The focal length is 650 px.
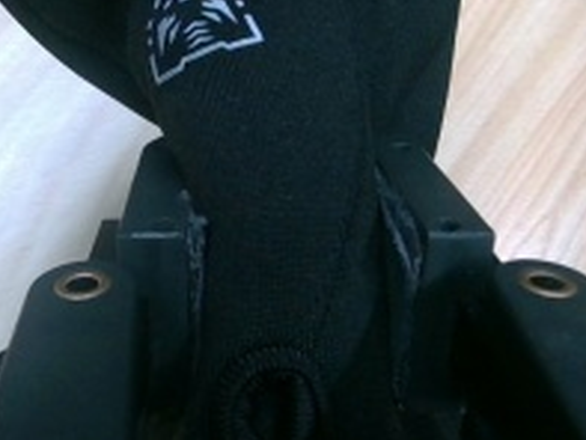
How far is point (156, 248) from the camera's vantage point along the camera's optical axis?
0.267ft

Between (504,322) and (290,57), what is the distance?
0.149 ft

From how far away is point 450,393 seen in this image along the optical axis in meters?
0.092

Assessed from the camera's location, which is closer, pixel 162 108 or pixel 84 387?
pixel 84 387

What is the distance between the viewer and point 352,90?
9.4cm

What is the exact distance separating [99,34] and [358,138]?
0.157ft

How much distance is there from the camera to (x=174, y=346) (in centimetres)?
8.6

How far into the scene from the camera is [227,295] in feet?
0.288

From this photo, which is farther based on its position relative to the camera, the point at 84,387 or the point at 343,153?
the point at 343,153

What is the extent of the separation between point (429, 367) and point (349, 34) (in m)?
0.049

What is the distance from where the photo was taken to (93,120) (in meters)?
0.209

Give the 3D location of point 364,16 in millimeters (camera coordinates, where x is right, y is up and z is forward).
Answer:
(11, 33, 104)

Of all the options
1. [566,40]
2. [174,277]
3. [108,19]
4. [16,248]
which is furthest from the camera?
[566,40]

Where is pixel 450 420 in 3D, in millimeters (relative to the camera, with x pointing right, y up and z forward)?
(21, -28, 93)

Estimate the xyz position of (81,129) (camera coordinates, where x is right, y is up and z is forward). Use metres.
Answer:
(-0.070, 0.030, 0.207)

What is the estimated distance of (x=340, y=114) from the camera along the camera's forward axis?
0.093 m

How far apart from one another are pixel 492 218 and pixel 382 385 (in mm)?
151

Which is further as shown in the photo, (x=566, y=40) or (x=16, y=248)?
(x=566, y=40)

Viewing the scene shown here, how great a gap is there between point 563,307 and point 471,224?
16 millimetres

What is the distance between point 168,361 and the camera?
0.086m

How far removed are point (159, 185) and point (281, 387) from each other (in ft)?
0.109

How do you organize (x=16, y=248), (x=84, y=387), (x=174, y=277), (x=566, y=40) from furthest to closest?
(x=566, y=40), (x=16, y=248), (x=174, y=277), (x=84, y=387)

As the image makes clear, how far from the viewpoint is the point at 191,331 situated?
87 mm
